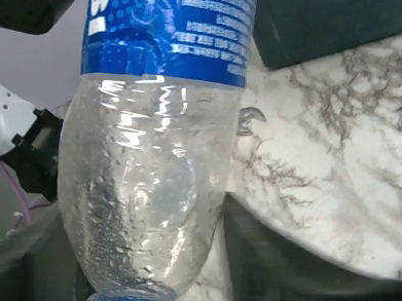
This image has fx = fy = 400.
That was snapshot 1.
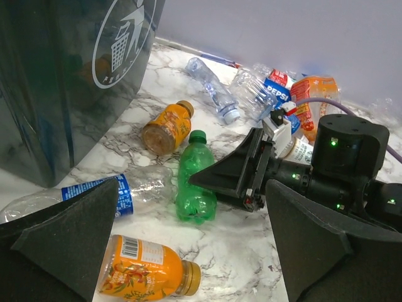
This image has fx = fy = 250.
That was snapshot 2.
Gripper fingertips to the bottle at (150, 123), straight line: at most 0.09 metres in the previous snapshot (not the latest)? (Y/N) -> Y
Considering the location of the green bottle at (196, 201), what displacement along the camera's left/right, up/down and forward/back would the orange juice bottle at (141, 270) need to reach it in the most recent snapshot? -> 0.06 metres to the right; 0.06 metres up; 0.08 metres forward
